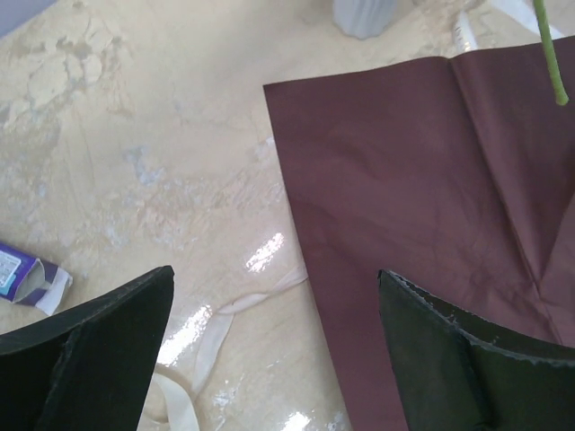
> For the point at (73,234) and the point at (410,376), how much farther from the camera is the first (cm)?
Subtracting the depth of the point at (410,376) from that of the point at (73,234) gives 29.1 centimeters.
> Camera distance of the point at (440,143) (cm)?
Looking through the camera, the point at (440,143) is about 46.2 centimeters away.
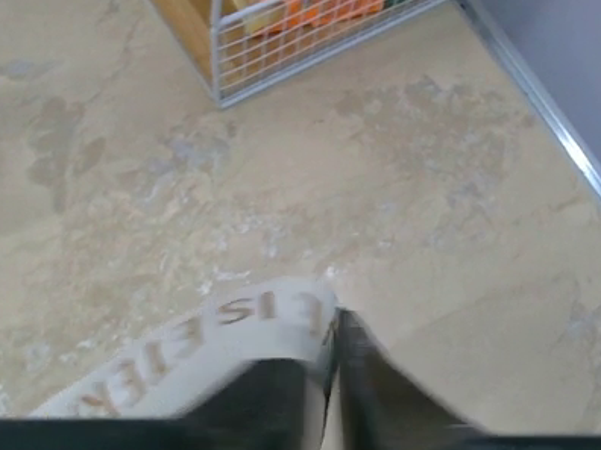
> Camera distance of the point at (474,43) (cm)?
Looking through the camera, the point at (474,43) is about 42.4 centimeters away.
